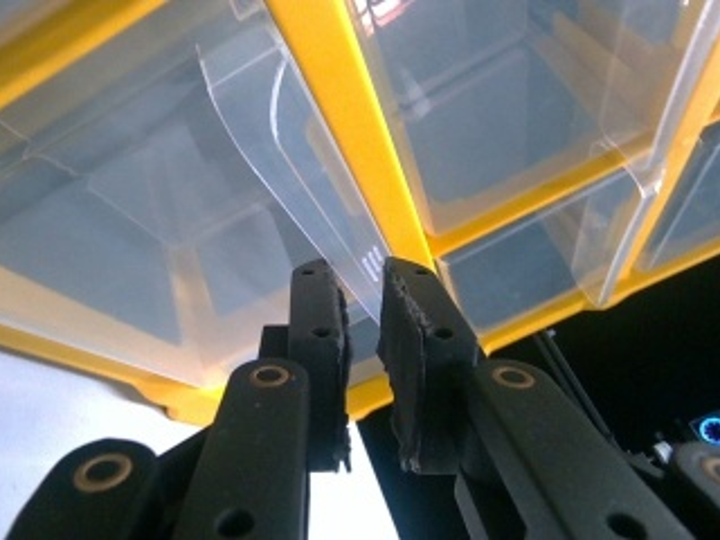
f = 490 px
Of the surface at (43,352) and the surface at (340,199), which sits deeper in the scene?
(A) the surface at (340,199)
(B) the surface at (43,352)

(B) the surface at (43,352)

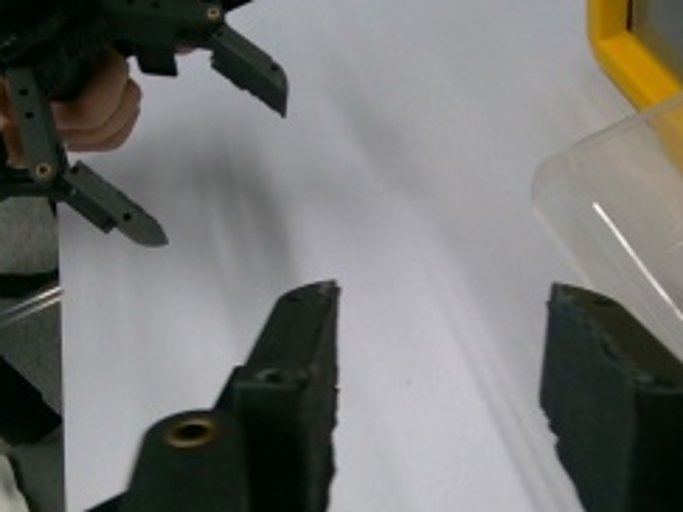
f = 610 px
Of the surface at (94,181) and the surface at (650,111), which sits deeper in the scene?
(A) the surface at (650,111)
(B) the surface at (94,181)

(B) the surface at (94,181)

